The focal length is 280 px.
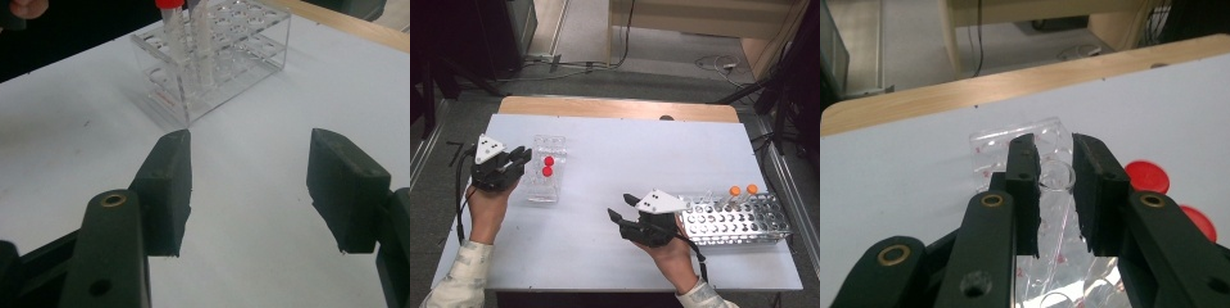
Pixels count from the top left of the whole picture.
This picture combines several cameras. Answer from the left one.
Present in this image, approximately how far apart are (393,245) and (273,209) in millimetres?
156

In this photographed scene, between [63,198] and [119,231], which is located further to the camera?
[63,198]

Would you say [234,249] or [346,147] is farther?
[234,249]

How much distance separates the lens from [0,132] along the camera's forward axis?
0.32 metres

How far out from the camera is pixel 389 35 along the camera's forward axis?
0.42 meters

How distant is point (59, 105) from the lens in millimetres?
339

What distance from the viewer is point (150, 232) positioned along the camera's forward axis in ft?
0.26

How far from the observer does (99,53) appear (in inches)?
16.28

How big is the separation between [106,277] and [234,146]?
0.22 meters

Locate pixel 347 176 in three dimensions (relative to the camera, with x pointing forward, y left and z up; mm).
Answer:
(76, -41, -6)

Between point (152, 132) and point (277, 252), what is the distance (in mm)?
170

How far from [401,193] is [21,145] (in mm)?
333

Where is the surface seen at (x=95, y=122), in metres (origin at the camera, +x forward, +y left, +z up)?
(0.313, 0.118, 0.034)

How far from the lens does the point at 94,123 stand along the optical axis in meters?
0.31

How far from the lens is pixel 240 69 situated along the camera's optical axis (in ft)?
0.99

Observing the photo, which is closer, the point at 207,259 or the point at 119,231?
the point at 119,231

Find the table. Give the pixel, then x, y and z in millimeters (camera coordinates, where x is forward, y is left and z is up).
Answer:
(345, 84), at (317, -167, 83)

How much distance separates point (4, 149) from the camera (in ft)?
0.98
